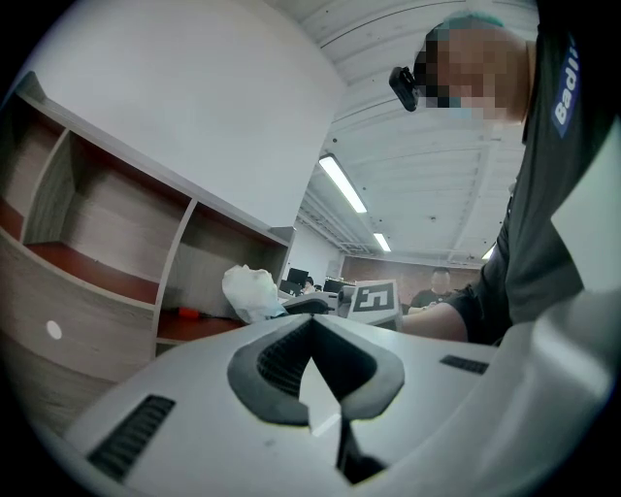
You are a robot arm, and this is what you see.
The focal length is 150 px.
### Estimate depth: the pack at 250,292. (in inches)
Around 7.7 in.

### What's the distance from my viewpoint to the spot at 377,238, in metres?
The camera is 3.454 m from the spot at 377,238.

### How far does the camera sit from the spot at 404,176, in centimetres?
Approximately 185.3 cm.

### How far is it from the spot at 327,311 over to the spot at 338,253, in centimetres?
Close to 498.0 cm.

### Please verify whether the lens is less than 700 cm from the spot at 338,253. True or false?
true

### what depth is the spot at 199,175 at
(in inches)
Roughly 11.9 in.

